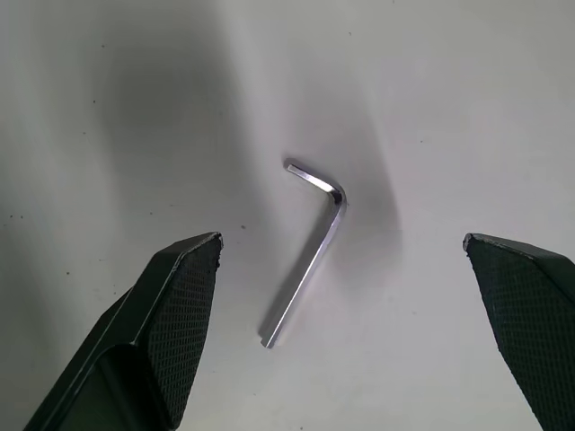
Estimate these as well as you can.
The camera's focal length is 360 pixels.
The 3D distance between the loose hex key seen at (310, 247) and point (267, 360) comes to 0.047 m.
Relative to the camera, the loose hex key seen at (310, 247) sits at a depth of 0.139 m.
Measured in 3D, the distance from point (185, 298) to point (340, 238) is 0.080 m.
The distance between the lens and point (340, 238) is 0.140 m.
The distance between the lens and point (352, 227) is 0.140 m.
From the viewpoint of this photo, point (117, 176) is 0.136 m away.
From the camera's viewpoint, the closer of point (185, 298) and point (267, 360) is point (185, 298).
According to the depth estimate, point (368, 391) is 0.140 m from the camera.
